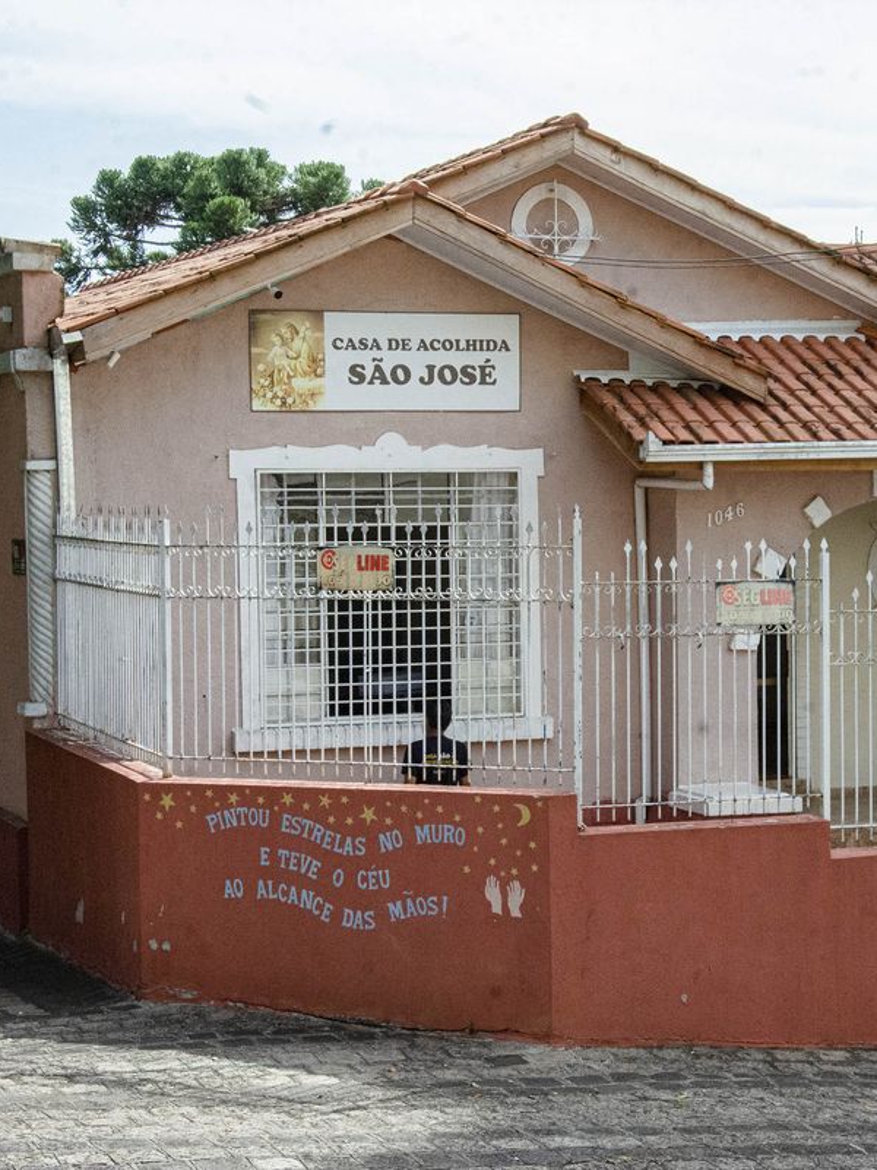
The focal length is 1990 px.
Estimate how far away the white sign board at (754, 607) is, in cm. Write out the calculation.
Edge pixels: (715, 604), (794, 604)
Actual span ≈ 37.3 cm
Apparent span = 794 - 715 = 79 px
Depth = focal length * actual span / apparent span = 1990 * 37.3 / 79 = 939.6 cm
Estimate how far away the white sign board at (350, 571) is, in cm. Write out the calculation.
Edge pixels: (316, 567), (395, 567)
Actual span ≈ 37.5 cm
Apparent span = 395 - 316 = 79 px
Depth = focal length * actual span / apparent span = 1990 * 37.5 / 79 = 944.6 cm
